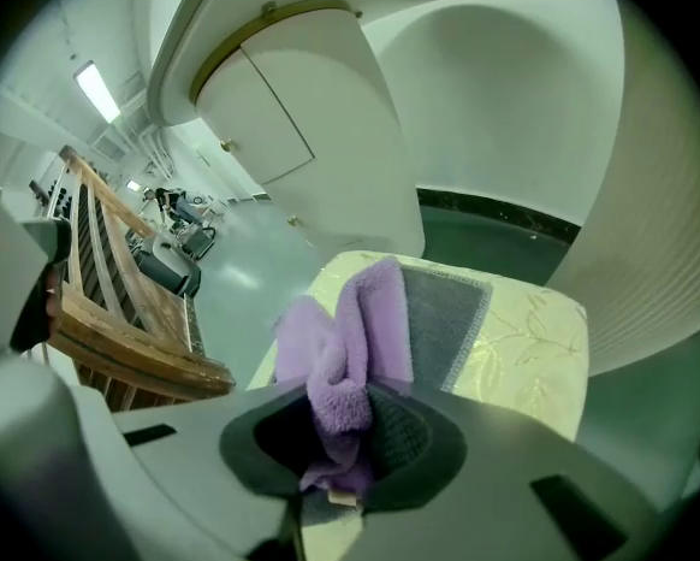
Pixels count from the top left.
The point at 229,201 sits 304.1 cm from the camera.
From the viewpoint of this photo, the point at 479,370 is 8.5 cm away.
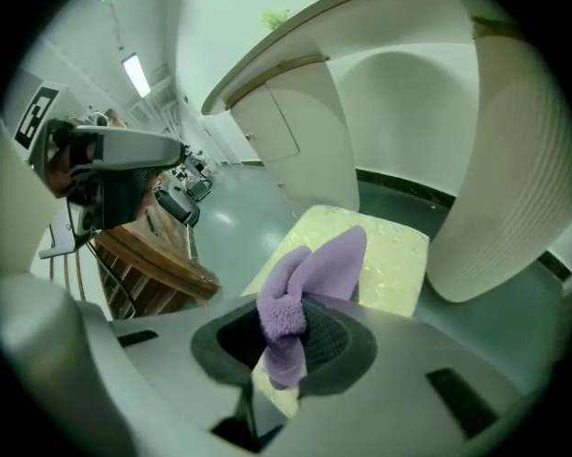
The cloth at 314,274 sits 10.9 cm from the camera.
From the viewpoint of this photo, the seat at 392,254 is 17.1 cm away.
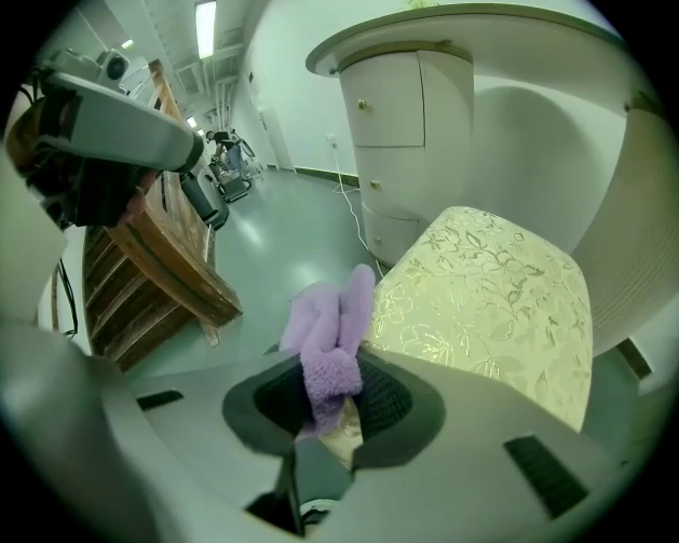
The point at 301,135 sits 151.9 cm from the camera.
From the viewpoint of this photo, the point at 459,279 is 13.1 cm away.
